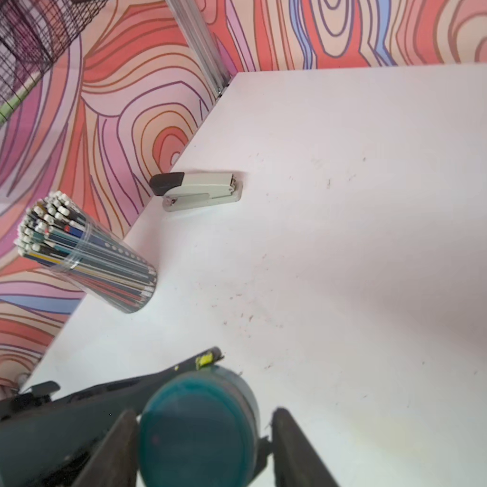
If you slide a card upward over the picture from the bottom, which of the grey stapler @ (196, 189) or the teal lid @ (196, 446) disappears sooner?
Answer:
the teal lid
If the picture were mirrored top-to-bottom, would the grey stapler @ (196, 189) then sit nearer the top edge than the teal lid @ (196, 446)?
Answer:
no
